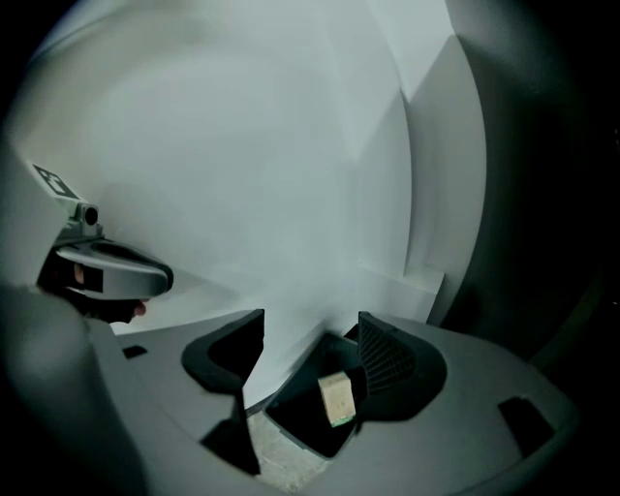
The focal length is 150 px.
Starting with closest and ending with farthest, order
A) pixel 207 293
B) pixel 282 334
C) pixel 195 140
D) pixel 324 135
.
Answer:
pixel 195 140
pixel 207 293
pixel 324 135
pixel 282 334

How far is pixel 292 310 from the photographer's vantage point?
13.59 inches

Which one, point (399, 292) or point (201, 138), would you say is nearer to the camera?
point (201, 138)

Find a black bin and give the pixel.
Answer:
(295,419)

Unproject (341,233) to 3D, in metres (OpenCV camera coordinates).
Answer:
(0.089, -0.029, 0.396)

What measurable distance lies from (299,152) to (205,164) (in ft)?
0.580

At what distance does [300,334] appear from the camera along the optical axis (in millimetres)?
387

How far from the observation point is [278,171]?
0.822ft

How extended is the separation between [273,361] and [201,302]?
285 millimetres

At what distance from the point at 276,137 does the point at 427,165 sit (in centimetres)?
35.8

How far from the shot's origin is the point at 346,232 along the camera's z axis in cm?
40.8

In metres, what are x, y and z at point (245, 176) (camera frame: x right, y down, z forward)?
(-0.105, -0.113, 0.218)

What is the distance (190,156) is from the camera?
6.19 inches

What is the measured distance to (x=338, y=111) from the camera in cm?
29.7

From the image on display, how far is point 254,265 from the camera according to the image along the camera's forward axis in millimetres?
264

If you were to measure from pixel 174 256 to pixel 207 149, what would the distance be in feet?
0.556

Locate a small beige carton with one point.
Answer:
[336,399]

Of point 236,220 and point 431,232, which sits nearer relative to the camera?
point 236,220

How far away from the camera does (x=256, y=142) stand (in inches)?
8.34
